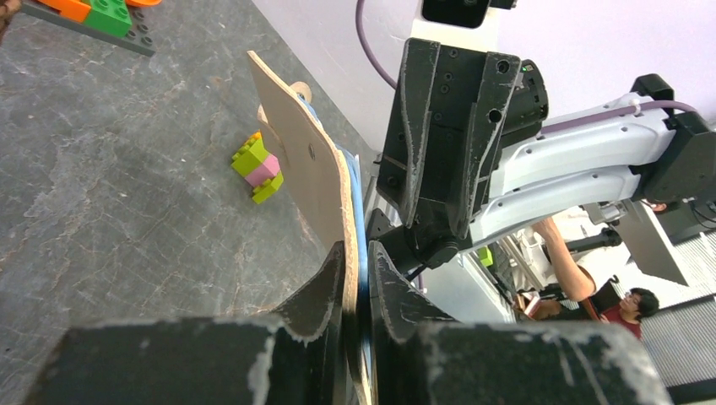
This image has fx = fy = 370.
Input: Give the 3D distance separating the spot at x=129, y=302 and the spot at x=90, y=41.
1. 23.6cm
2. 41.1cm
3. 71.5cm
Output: 1
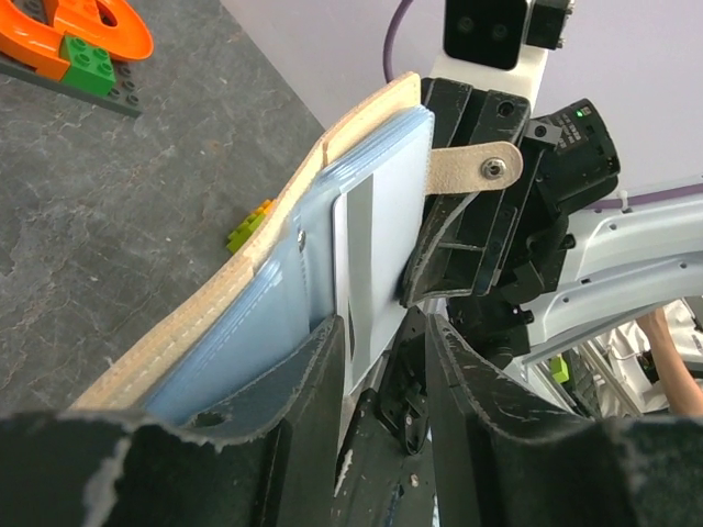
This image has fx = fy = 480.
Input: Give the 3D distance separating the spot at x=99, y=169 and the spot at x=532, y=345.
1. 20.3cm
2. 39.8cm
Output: 2
